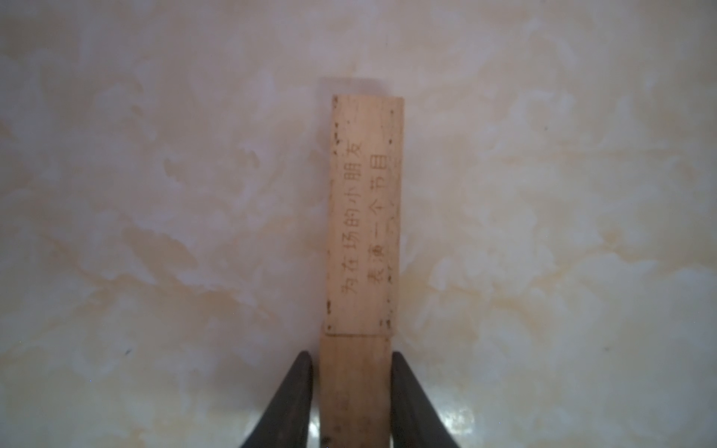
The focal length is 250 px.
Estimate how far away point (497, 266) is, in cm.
9.6
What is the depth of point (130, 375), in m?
0.095
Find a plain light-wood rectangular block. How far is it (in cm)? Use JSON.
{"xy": [367, 118], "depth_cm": 8.1}
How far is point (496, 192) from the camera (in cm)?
9.6
